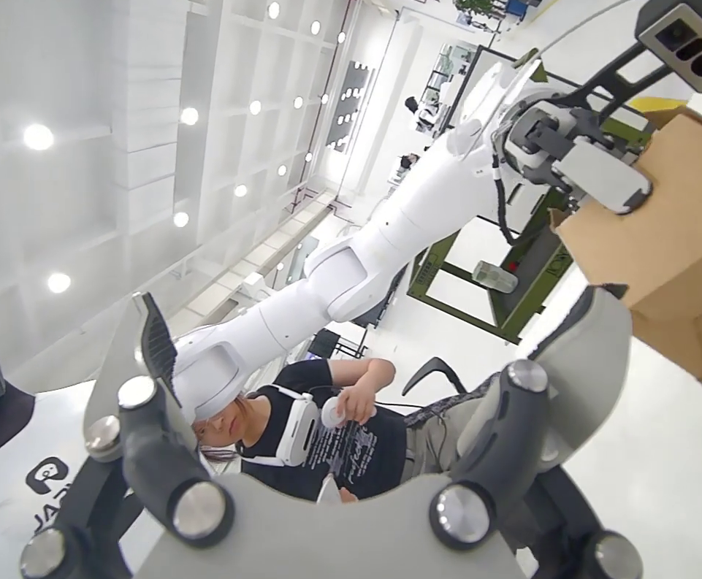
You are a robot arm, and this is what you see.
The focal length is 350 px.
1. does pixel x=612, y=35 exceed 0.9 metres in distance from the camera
yes
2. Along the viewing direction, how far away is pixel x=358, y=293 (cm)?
51.7 centimetres
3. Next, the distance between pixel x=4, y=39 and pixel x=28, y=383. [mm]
3535 millimetres
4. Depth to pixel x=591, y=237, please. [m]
0.177 metres
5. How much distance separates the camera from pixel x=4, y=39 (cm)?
254.7 centimetres
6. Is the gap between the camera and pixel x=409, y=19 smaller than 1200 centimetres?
yes
